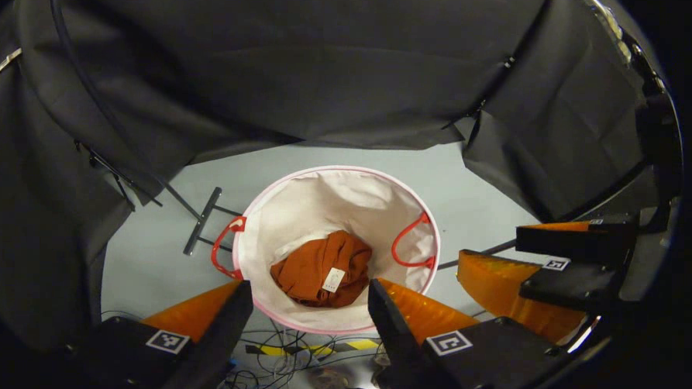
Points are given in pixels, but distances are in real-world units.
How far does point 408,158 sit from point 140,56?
1083 millimetres

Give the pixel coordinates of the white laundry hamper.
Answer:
[351, 191]

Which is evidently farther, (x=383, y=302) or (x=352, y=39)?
(x=352, y=39)

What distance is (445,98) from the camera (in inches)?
30.65

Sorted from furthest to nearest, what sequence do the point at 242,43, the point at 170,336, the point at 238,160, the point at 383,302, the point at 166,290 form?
the point at 238,160
the point at 166,290
the point at 242,43
the point at 383,302
the point at 170,336

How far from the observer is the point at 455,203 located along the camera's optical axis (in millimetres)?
1066

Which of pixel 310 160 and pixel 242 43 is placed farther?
pixel 310 160

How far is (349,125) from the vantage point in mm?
825

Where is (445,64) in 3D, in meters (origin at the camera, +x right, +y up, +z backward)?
(0.328, 0.445, -0.632)

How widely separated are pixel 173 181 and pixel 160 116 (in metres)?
0.405

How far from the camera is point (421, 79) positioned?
0.679 m

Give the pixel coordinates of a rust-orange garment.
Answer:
(320, 269)

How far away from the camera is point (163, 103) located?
1.784 ft

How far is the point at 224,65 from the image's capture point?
50.4 centimetres

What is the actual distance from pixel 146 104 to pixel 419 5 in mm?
842

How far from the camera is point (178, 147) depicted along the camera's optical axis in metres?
0.745

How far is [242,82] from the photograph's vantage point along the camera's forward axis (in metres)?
0.571

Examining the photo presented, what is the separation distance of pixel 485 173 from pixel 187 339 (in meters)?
1.245

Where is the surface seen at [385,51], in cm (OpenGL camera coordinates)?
(12.2, 43.5, -56.6)
